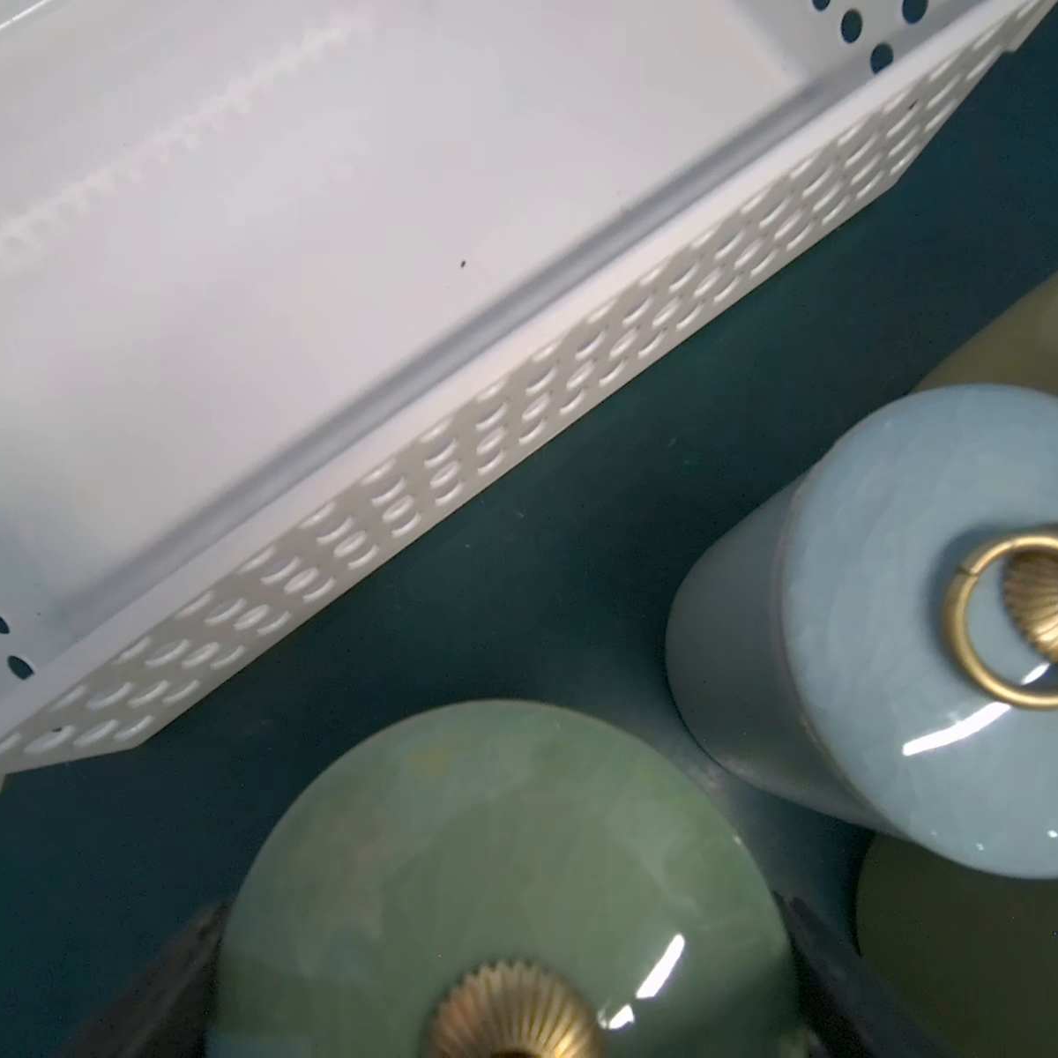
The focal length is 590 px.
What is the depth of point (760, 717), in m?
0.117
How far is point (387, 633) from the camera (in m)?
0.180
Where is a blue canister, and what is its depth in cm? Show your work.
Location: (959, 641)
Edge pixels: (892, 833), (1054, 398)
Apparent span = √((1054 - 892)² + (833 - 398)²) = 464 px
Actual span ≈ 7.4 cm
Depth = focal length × actual span / apparent span = 590 × 7.4 / 464 = 9.4 cm
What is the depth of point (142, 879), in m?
0.168
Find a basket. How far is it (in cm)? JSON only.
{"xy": [148, 292], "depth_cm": 19.3}
